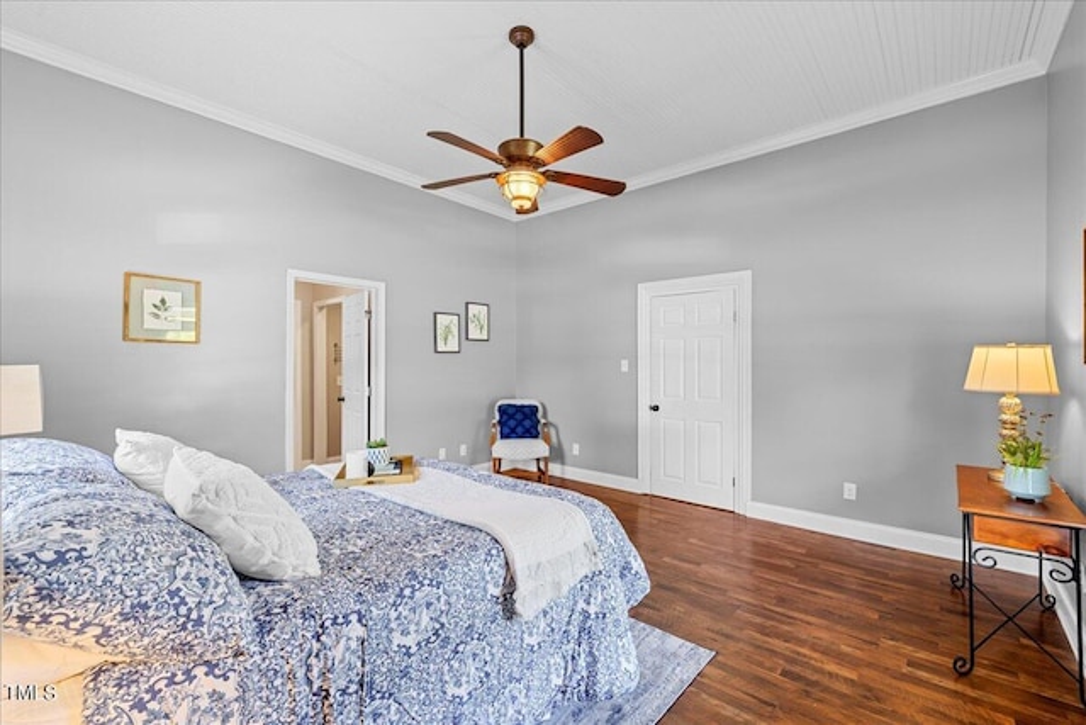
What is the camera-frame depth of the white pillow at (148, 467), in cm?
186.2
